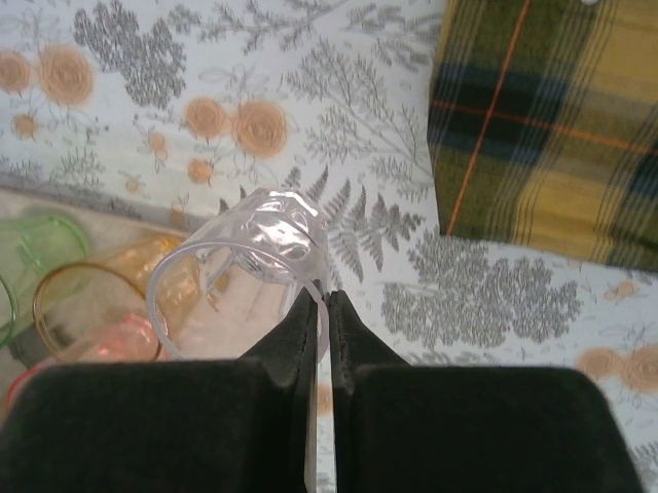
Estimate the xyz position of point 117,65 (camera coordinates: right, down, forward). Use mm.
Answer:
(-152, -128, 286)

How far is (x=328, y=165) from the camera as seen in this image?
11.69 inches

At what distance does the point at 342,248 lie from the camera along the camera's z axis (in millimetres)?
316

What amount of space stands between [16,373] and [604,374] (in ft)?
1.73

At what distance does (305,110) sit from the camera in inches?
11.25

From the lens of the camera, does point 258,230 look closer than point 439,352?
Yes

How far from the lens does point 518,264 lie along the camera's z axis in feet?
1.01

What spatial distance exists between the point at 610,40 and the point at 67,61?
13.77 inches

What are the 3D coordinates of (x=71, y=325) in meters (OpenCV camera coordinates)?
(-0.231, 0.072, 0.357)

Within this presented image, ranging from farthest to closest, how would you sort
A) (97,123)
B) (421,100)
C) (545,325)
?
(545,325) > (97,123) > (421,100)

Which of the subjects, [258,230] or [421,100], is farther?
[421,100]

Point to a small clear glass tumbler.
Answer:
[262, 241]

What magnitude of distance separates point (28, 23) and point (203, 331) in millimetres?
260

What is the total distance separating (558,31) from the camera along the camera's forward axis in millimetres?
221

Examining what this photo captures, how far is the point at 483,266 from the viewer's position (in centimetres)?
31.2

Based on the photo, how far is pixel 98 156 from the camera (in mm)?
309

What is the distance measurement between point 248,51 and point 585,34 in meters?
0.20

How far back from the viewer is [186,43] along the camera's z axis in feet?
0.91
